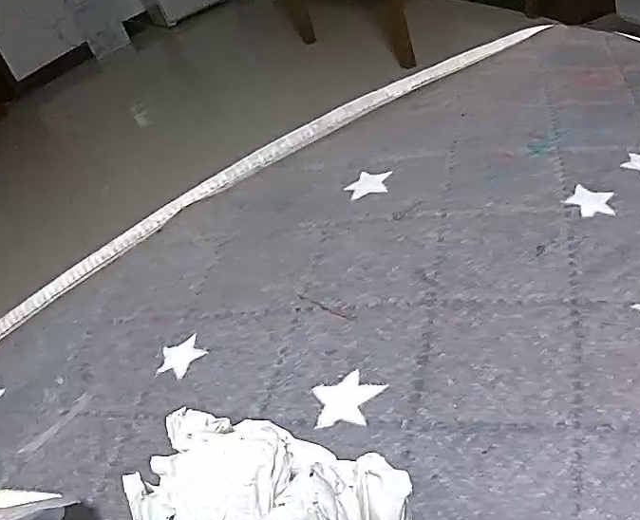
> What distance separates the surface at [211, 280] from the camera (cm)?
Depth: 26.9 cm.
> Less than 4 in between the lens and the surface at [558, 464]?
No.
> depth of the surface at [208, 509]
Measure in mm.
It's about 104 mm away.
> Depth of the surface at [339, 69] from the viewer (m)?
It's 2.333 m away.
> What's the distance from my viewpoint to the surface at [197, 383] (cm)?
Roughly 21.9 cm from the viewpoint.
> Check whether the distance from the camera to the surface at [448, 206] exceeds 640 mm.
No.
